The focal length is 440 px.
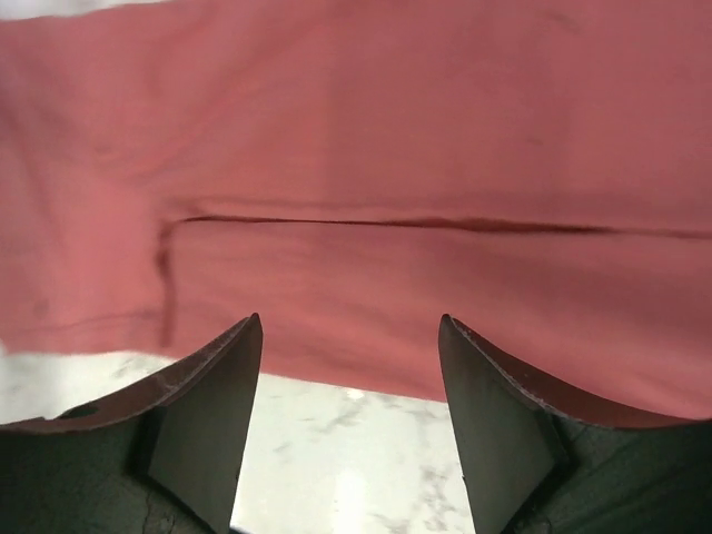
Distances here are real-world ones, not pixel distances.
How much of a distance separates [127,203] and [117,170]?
0.024 m

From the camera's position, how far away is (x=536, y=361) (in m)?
0.224

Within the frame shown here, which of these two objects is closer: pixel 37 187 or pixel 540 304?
pixel 540 304

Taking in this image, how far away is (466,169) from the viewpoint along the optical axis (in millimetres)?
222

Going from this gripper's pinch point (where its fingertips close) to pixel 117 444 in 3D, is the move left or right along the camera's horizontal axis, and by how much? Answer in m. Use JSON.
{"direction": "left", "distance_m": 0.031}

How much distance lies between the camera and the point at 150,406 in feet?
0.252

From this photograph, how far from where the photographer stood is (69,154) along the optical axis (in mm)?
317

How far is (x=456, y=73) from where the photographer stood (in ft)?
0.712

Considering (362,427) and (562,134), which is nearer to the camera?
(562,134)

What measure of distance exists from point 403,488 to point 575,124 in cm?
22.3

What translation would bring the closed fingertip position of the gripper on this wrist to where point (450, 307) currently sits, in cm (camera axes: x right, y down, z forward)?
(5.4, 0.1, 8.7)

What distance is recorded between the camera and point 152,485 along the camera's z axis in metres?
0.070

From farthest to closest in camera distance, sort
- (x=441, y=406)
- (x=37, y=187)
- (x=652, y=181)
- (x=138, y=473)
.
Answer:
(x=37, y=187), (x=441, y=406), (x=652, y=181), (x=138, y=473)

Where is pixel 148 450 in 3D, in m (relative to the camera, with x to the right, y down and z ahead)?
(-0.033, 0.029, 0.069)

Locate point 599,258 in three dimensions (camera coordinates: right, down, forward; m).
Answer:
(0.117, -0.005, 0.207)

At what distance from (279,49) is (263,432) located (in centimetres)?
24.1

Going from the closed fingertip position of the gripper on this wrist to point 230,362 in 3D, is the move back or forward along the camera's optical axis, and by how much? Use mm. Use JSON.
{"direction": "back", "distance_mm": 36}

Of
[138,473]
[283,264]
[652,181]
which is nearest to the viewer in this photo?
[138,473]

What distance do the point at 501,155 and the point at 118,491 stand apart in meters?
0.207

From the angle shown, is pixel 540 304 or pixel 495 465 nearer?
pixel 495 465

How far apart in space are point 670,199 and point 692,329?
6.1 cm

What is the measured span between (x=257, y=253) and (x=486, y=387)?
0.201m

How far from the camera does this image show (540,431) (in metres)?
0.069

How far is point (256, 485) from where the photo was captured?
0.303 metres

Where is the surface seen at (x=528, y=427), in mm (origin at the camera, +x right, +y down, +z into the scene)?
(30, 27, 74)

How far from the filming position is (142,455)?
67mm

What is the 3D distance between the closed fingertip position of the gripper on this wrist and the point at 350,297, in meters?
0.107
